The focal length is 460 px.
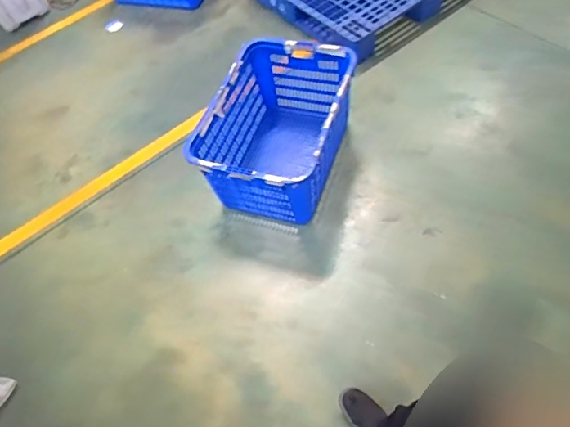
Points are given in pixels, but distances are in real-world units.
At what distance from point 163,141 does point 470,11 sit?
1645 millimetres

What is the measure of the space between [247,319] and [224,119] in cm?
78.8

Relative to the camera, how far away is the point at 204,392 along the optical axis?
1.518 metres

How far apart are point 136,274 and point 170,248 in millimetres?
169

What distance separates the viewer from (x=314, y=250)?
1.787 m

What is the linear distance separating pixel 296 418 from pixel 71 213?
4.174ft

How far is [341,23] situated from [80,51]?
122.0 cm

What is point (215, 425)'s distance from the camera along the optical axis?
4.872 feet

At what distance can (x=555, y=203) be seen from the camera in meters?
1.687

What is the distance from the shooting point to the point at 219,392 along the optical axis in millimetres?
1516

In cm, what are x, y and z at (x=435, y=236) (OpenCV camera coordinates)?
(54.5, 8.4, 164.4)

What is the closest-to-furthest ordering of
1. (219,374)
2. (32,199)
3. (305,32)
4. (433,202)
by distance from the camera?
(219,374), (433,202), (32,199), (305,32)

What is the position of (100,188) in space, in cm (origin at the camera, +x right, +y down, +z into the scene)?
(-81.4, -11.0, 203.5)

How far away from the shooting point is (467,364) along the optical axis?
1483 millimetres

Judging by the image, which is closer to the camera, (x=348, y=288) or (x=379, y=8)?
(x=348, y=288)

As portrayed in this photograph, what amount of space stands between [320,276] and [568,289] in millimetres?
839

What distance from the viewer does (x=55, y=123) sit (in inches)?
84.30

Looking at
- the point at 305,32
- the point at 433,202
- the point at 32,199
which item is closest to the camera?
the point at 433,202

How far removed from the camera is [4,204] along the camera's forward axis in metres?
2.038

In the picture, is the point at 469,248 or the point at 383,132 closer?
the point at 469,248

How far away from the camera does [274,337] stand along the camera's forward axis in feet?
5.262

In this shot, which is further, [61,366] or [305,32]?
[305,32]

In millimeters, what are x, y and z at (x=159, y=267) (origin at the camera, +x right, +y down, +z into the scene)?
(-510, 221, 1862)
